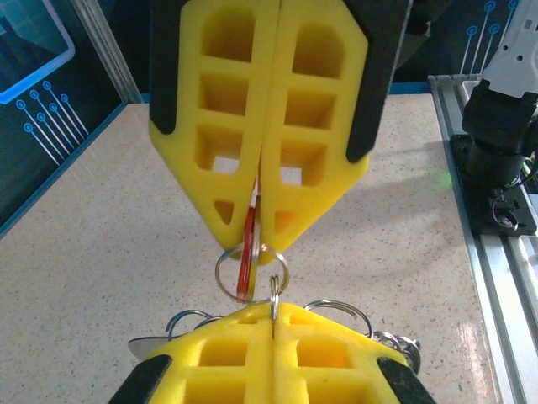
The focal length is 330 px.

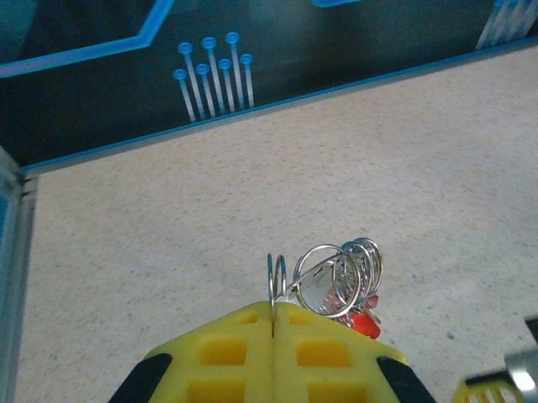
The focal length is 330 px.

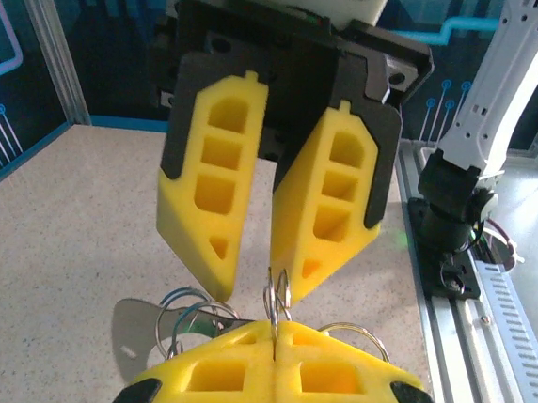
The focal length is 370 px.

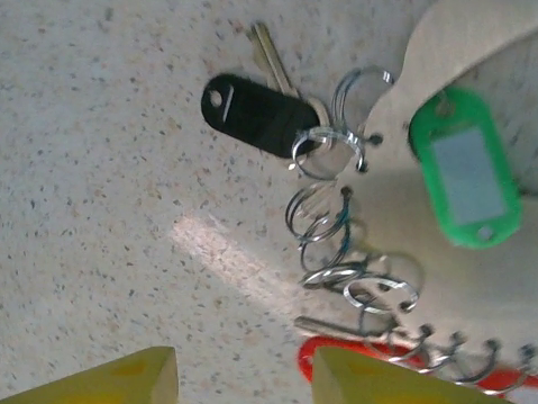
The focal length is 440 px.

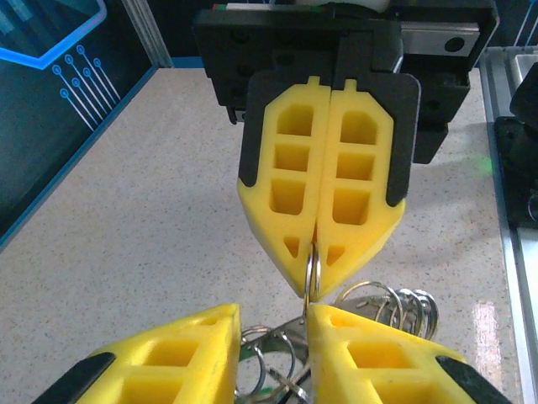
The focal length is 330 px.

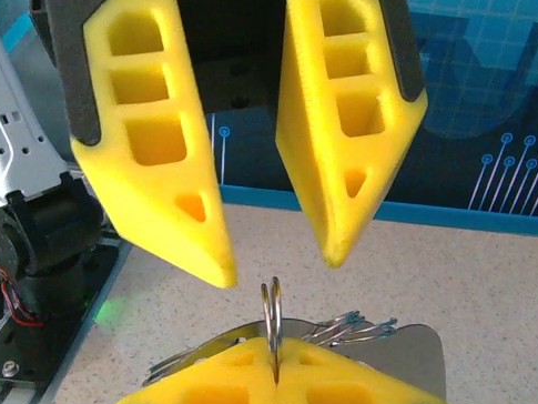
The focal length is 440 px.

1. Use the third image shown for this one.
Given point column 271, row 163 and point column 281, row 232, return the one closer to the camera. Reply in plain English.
Point column 281, row 232, it seems.
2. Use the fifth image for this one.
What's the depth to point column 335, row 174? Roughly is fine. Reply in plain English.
I'd say 10 cm.
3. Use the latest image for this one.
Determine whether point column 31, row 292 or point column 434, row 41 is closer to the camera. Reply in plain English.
Looks like point column 31, row 292.
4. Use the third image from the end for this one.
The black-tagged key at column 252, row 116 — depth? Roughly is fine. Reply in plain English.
About 16 cm from the camera.
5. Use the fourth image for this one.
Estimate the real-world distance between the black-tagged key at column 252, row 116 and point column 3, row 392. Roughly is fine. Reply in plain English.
I get 24 cm.
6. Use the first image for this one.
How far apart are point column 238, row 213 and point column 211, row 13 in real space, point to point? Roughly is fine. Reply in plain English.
It comes to 4 cm.
